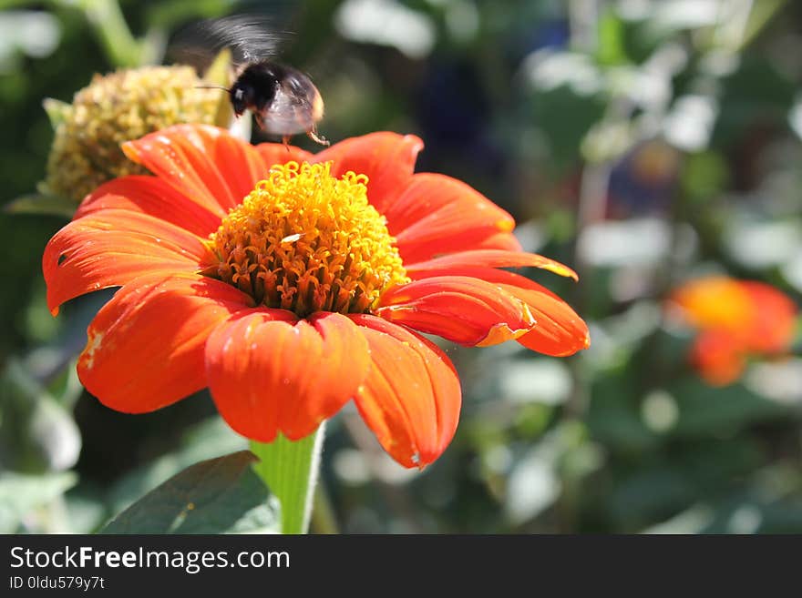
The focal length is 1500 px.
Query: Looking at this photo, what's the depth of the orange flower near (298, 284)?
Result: 19.3 centimetres
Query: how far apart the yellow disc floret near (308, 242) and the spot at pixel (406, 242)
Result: 1.8 centimetres
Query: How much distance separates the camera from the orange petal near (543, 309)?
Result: 19.3 centimetres
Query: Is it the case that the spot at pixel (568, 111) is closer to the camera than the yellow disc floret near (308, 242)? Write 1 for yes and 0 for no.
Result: 0
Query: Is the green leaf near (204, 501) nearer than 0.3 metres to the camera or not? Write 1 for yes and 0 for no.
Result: 1
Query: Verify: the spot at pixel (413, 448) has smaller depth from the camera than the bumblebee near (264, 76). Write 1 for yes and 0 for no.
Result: 1
